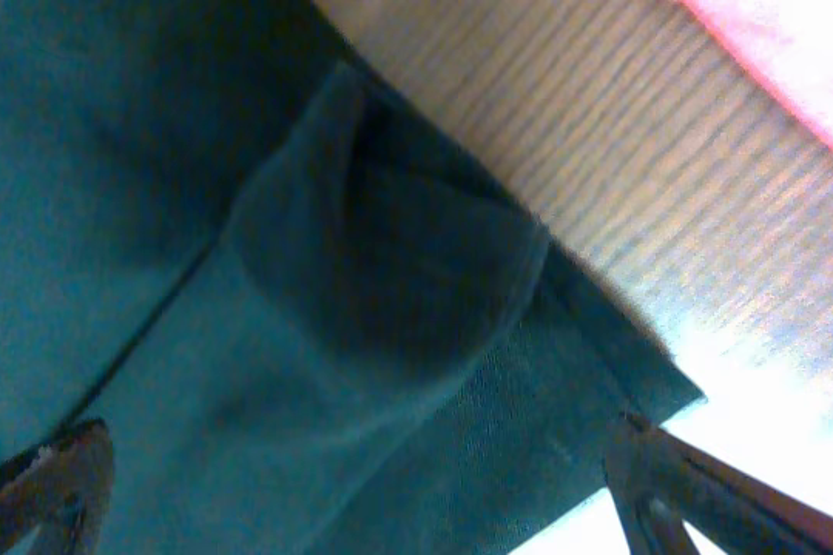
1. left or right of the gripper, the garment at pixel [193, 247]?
left
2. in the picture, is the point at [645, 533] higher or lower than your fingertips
lower
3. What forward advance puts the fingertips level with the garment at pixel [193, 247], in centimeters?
6.5
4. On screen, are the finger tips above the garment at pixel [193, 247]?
no
